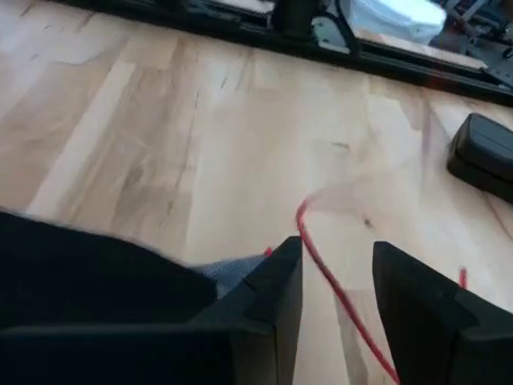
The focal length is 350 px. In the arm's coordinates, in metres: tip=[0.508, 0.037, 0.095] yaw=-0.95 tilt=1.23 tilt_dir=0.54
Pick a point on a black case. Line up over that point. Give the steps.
Black case: at (511, 167)
Where the gripper would land: (282, 375)
Error right in the picture ~ 0.197 m
Error up in the picture ~ 0.188 m
Picture right, in the arm's axes = (cos(yaw), sin(yaw)) = (cos(-0.95), sin(-0.95)) = (0.582, -0.813)
Picture up, in the arm's axes = (-sin(yaw), cos(yaw)) = (0.813, 0.582)
Move = error right * picture right + error up * picture up = 0.197 * (0.582, -0.813) + 0.188 * (0.813, 0.582) = (0.267, -0.051) m
New position = tip + move = (0.508, 0.037) + (0.267, -0.051) = (0.775, -0.014) m
Distance to move = sqrt(0.267**2 + (-0.051)**2) = 0.272 m
Lined up before the move (within 0.02 m)? 0.272 >= 0.02, so no
